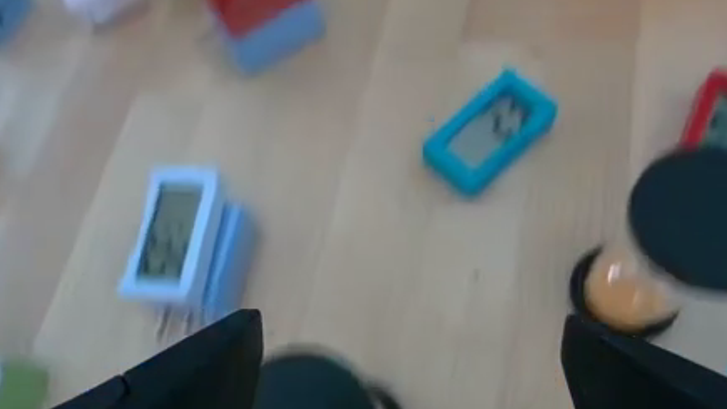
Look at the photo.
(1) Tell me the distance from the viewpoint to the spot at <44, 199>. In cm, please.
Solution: about 31.1 cm
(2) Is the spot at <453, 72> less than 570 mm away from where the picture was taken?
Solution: yep
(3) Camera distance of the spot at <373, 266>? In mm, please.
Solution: about 267 mm
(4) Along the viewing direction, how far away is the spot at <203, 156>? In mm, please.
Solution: about 308 mm
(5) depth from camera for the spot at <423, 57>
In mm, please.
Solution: about 314 mm
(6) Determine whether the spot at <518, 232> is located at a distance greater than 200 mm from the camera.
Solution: yep
